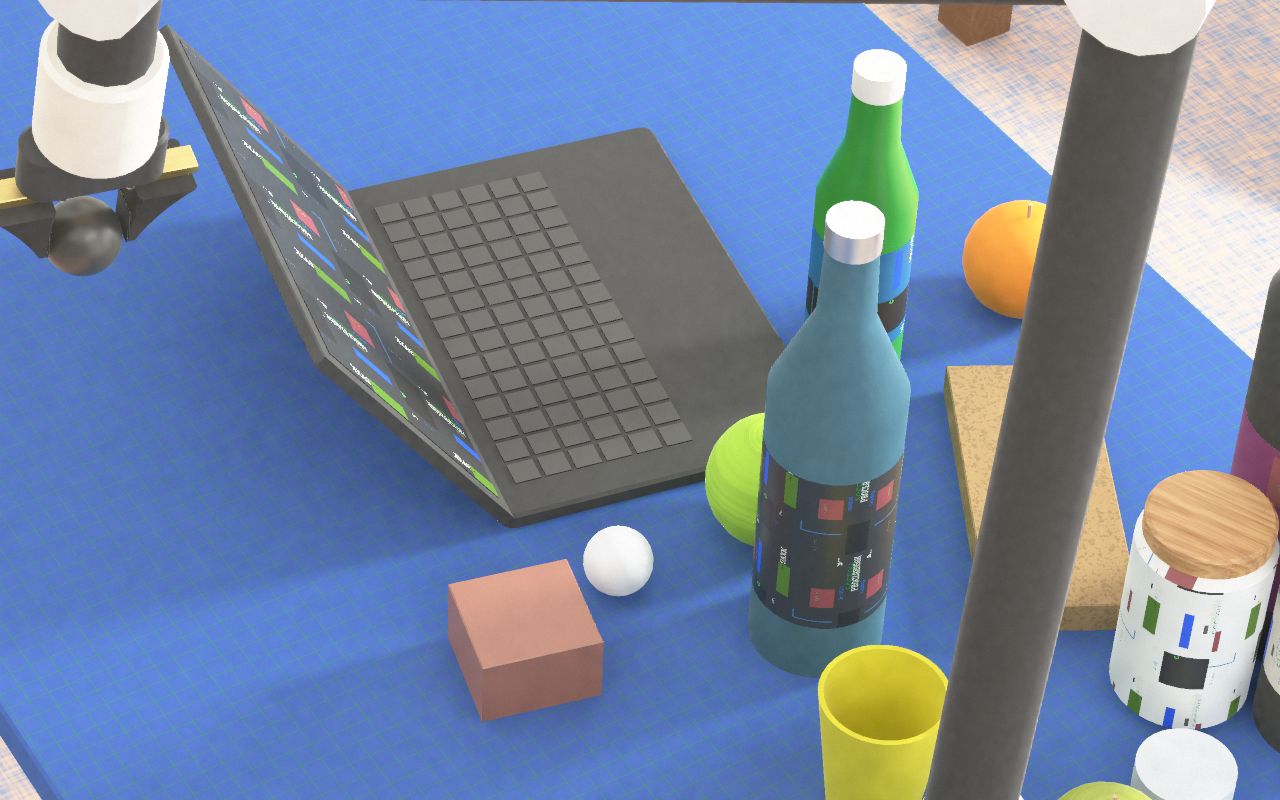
(1) The bottle at <830, 464> and the laptop at <508, 306>: which one is nearer to the camera?
Solution: The bottle
(2) dist the bottle at <830, 464> to the laptop at <508, 306>, in centimeters?
Solution: Roughly 37 centimetres
(3) How far off is the cup at <879, 723> from whoever took this picture, in centimeters?
Solution: Roughly 187 centimetres
(4) What's the distance between the point at <299, 553> and the point at <841, 635>, in centimeters?
Solution: Roughly 32 centimetres
(5) Depth estimate for the box at <525, 640>, please. (in centimeters)
Solution: Roughly 190 centimetres
(6) Quick one: depth of the point at <299, 553>, in centimeters?
Solution: Roughly 200 centimetres
